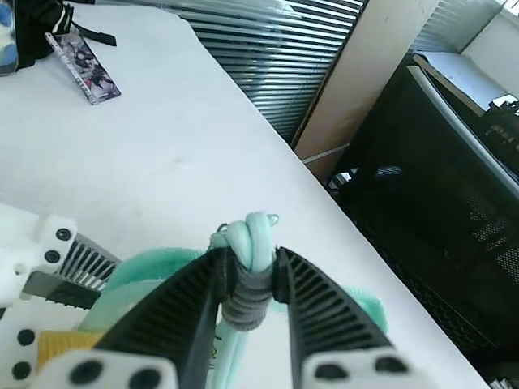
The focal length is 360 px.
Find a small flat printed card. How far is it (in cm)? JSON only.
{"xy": [85, 60], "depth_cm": 49.3}
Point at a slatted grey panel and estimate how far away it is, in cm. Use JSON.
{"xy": [268, 40], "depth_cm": 101.0}
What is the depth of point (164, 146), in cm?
48.5
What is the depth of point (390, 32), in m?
1.150
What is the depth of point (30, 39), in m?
0.436
